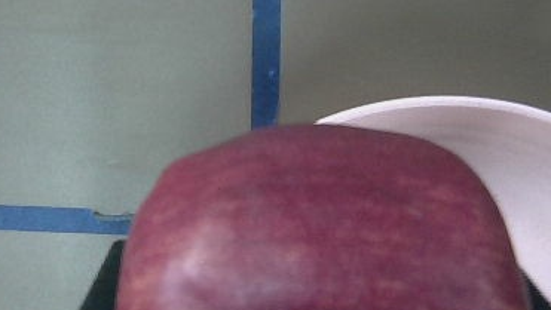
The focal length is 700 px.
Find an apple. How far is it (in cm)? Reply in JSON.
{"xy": [323, 303], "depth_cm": 10.1}
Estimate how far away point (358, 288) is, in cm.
10.2
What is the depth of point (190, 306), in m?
0.103
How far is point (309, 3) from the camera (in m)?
0.237
